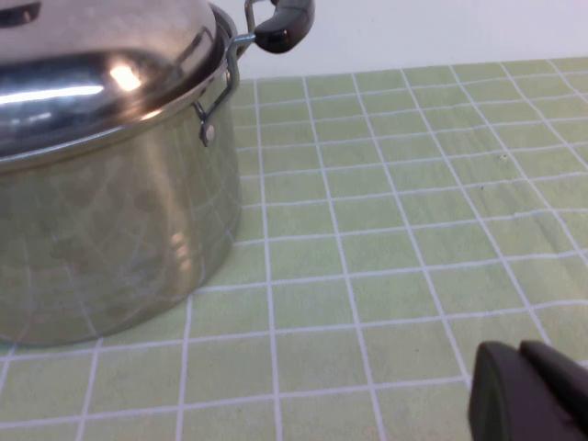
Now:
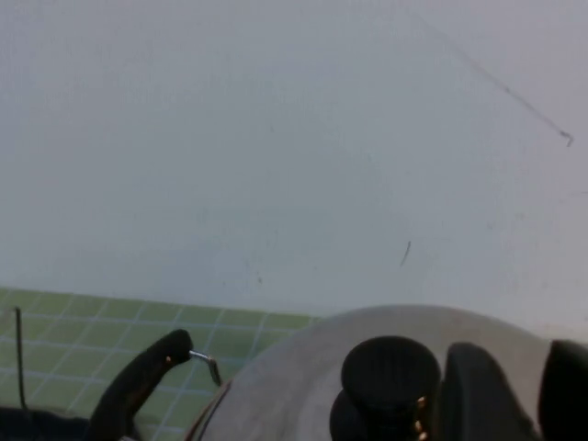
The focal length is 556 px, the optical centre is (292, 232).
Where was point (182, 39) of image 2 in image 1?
out of view
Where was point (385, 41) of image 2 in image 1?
out of view
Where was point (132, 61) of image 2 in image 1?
out of view
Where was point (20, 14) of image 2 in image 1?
out of view
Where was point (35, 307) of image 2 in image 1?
out of view
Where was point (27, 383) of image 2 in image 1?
out of view
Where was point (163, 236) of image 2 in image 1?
out of view
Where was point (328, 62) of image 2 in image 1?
out of view
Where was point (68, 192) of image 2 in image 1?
out of view
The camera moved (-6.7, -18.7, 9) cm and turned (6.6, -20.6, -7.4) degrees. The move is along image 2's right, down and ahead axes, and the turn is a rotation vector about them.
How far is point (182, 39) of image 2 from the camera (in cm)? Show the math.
Match in image 1: out of view, so can't triangulate
Depth by eye ~ 40.0 cm
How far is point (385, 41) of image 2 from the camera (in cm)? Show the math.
Match in image 1: out of view, so can't triangulate
Depth by eye ~ 36.6 cm
